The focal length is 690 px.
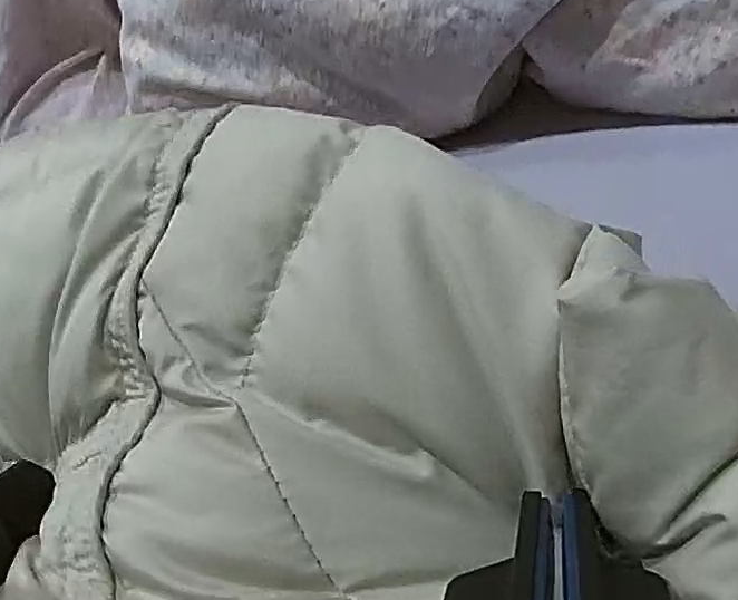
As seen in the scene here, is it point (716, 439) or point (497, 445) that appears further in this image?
point (497, 445)

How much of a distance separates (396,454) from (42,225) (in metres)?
0.110

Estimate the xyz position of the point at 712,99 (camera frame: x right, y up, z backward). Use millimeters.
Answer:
(143, 90, -259)

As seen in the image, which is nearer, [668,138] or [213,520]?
[213,520]

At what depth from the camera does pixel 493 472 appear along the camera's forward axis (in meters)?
0.119

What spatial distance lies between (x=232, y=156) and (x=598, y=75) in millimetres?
191

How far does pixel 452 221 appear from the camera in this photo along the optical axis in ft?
0.442

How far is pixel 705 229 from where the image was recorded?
230 millimetres

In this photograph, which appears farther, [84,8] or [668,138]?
[84,8]

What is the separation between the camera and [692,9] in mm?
242

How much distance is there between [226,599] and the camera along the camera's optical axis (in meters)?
0.114

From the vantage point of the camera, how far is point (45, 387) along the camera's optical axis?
153mm

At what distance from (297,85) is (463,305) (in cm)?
21.6

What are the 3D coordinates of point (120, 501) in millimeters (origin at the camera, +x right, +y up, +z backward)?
(-51, -38, -127)

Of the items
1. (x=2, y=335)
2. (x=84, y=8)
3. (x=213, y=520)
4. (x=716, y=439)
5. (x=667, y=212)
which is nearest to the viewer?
(x=716, y=439)

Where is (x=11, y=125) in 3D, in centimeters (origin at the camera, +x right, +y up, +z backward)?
(-22.7, 10.6, -37.3)

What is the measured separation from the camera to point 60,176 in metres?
0.172

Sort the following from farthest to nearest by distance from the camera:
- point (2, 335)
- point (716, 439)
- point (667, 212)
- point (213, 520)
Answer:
point (667, 212) → point (2, 335) → point (213, 520) → point (716, 439)

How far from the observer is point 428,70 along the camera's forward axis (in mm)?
288

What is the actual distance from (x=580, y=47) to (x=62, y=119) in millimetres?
293

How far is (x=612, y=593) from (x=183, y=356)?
0.093 metres

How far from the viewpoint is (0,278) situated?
162 mm

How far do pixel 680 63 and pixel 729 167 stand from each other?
5.1 cm
